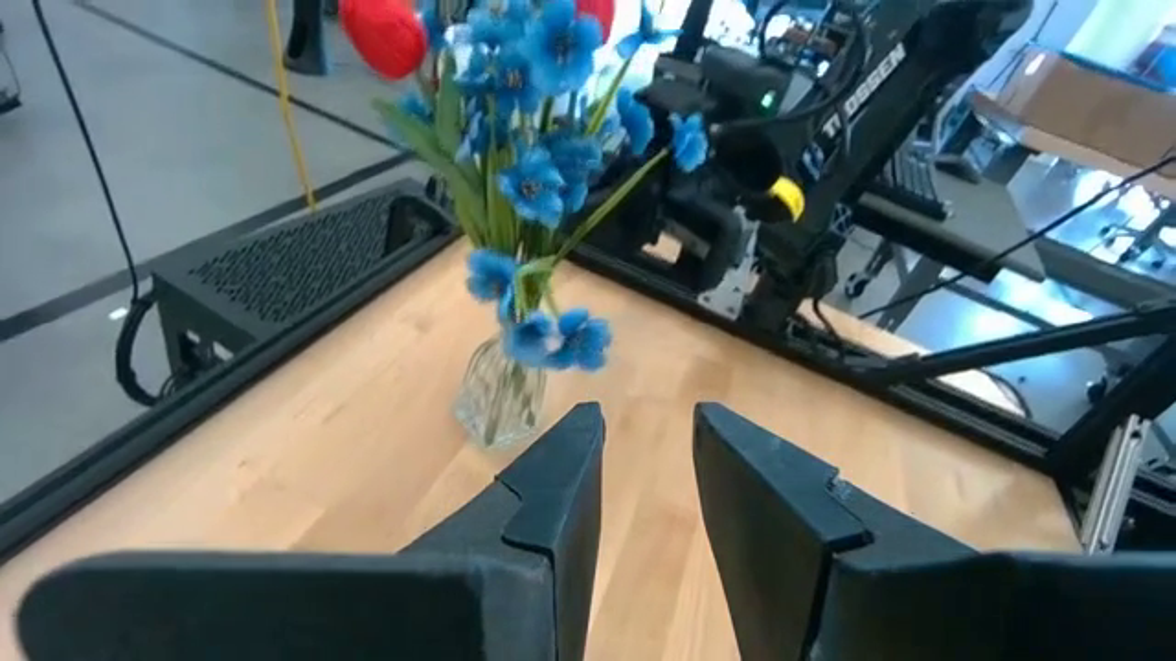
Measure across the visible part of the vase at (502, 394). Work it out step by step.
Actual span: about 6.6 cm
Endpoints: (462, 384), (541, 404)
Span in pixels = sqrt((541 - 462)^2 + (404 - 384)^2) = 81 px
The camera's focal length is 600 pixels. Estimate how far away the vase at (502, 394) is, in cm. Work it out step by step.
Depth = focal length * actual span / span in pixels = 600 * 6.6 / 81 = 48.9 cm
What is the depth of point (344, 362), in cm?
50.8
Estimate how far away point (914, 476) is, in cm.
61.3
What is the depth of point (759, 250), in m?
0.663
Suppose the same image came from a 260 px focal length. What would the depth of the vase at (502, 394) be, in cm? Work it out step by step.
Depth = focal length * actual span / span in pixels = 260 * 6.6 / 81 = 21.2 cm
